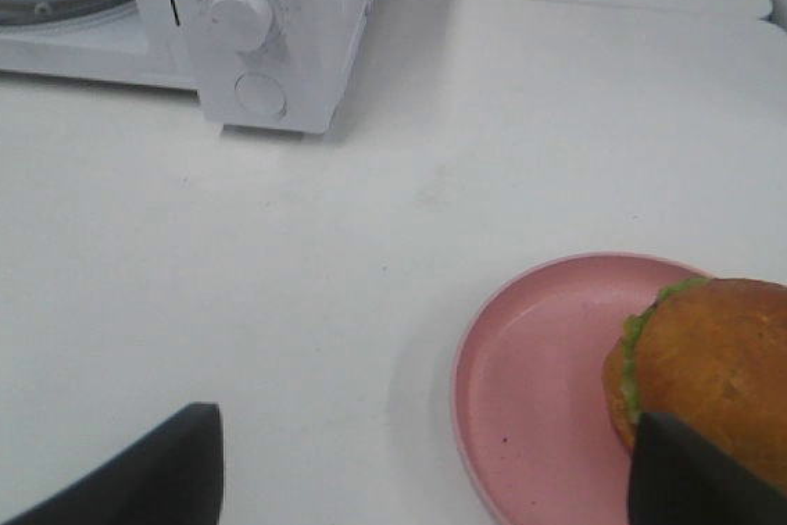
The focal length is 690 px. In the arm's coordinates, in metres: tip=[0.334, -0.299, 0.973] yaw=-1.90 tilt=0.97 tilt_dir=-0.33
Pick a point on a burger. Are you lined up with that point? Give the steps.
Burger: at (740, 371)
Going straight down, the gripper lands: below the picture
Gap right in the picture ≈ 0.136 m
Gap up in the picture ≈ 0.095 m
Picture right, in the arm's axes = (cos(yaw), sin(yaw)) = (cos(-1.90), sin(-1.90)) = (-0.323, -0.946)
Picture up, in the arm's axes = (-sin(yaw), cos(yaw)) = (0.946, -0.323)
Move = gap right × picture right + gap up × picture up = 0.136 × (-0.323, -0.946) + 0.095 × (0.946, -0.323) = (0.046, -0.159) m
Target = tip + move = (0.334, -0.299) + (0.046, -0.159) = (0.380, -0.458) m
Length of the move = √(0.046² + (-0.159)²) = 0.166 m
Lined up (within 0.02 m)? 0.166 ≥ 0.02, so no
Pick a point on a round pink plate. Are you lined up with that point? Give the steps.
Round pink plate: at (532, 386)
Going straight down, the gripper lands: below the picture
Gap right in the picture ≈ 0.062 m
Gap up in the picture ≈ 0.128 m
Picture right, in the arm's axes = (cos(yaw), sin(yaw)) = (cos(-1.90), sin(-1.90)) = (-0.323, -0.946)
Picture up, in the arm's axes = (-sin(yaw), cos(yaw)) = (0.946, -0.323)
Move = gap right × picture right + gap up × picture up = 0.062 × (-0.323, -0.946) + 0.128 × (0.946, -0.323) = (0.101, -0.100) m
Target = tip + move = (0.334, -0.299) + (0.101, -0.100) = (0.435, -0.399) m
Length of the move = √(0.101² + (-0.100)²) = 0.142 m
Lined up (within 0.02 m)? 0.142 ≥ 0.02, so no
